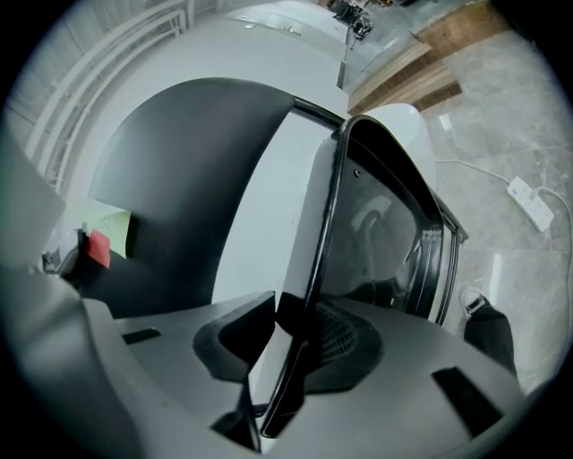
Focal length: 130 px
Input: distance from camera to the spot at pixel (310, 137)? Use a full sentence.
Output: In camera coordinates, the spot at pixel (310, 137) has a depth of 99.4 cm.
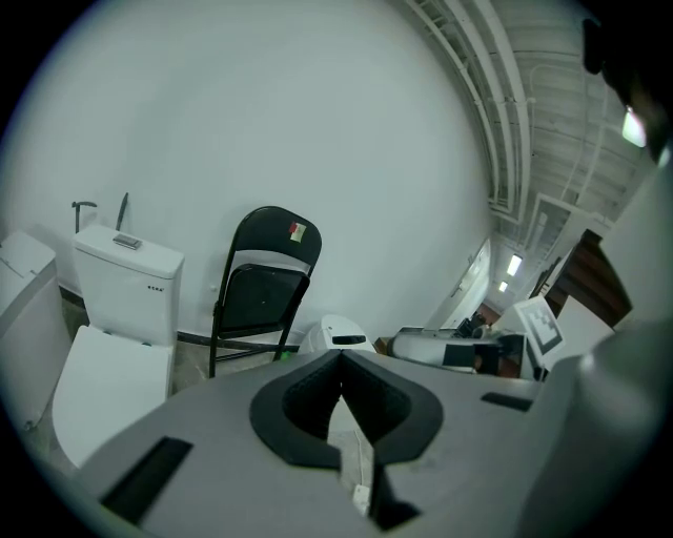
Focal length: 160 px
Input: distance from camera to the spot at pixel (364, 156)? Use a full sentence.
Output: In camera coordinates, the spot at pixel (364, 156) has a depth of 73.1 cm.
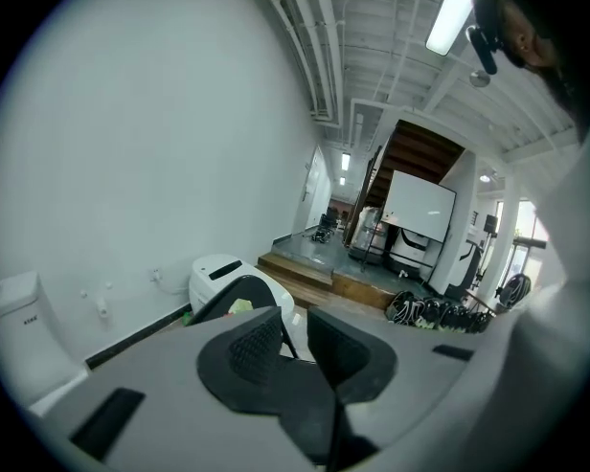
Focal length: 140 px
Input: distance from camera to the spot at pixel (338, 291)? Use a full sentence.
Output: In camera coordinates, the spot at pixel (338, 291) has a depth of 185.2 cm.
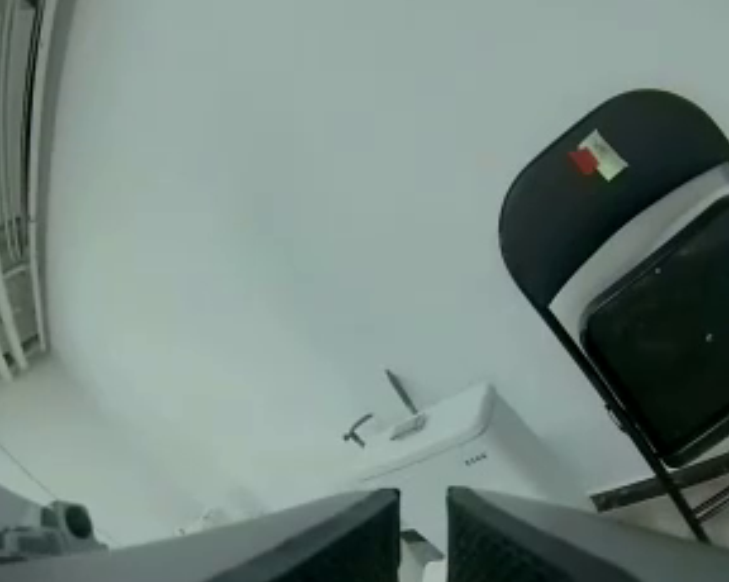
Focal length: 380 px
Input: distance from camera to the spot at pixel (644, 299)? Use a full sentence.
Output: In camera coordinates, the spot at pixel (644, 299) has a depth of 55.5 cm.
